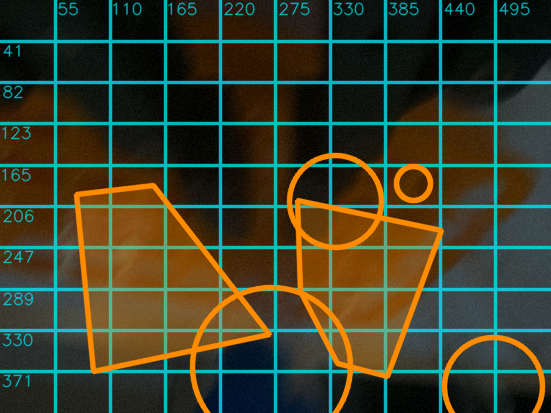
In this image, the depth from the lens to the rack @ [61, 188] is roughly 13.4 cm.
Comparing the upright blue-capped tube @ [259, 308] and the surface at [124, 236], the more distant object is the surface at [124, 236].
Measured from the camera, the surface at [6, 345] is 164.0 cm away.
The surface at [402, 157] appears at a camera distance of 13.1 cm.
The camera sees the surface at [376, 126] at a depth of 6.5 cm.
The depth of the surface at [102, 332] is 34.4 cm.
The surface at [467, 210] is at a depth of 11.9 cm.
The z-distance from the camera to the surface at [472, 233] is 11.2 cm.
